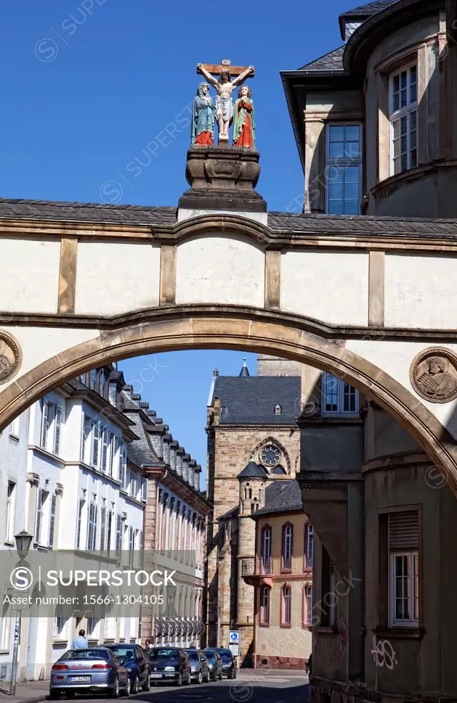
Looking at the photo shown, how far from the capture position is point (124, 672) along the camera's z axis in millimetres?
31693

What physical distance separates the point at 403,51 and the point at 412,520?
807cm

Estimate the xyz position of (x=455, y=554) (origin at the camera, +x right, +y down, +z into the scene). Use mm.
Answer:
(3344, 3001, 17841)

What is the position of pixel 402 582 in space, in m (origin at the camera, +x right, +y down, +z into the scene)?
(2.75, 3.66, 19.17)

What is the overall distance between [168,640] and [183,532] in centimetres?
996

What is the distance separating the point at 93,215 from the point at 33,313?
4.79 ft

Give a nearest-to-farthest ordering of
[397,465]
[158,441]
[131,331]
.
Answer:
[131,331] → [397,465] → [158,441]

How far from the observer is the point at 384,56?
70.2 feet

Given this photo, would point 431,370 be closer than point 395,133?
Yes

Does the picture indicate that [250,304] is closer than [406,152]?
Yes

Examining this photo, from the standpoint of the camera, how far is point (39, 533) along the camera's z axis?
40197mm

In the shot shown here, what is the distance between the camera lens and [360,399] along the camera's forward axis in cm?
2178

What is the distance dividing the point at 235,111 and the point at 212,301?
273 cm

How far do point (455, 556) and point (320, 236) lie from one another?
5559 mm

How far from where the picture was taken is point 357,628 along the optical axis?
818 inches

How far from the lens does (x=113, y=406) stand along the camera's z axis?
163 feet

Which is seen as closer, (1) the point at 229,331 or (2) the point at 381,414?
(1) the point at 229,331

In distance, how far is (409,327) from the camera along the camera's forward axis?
602 inches

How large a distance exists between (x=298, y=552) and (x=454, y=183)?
48.1m

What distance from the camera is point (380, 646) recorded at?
62.8 ft

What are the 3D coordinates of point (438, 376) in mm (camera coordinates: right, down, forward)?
(2639, 320, 15200)

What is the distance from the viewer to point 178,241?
50.2ft

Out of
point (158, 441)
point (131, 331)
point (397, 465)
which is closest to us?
point (131, 331)
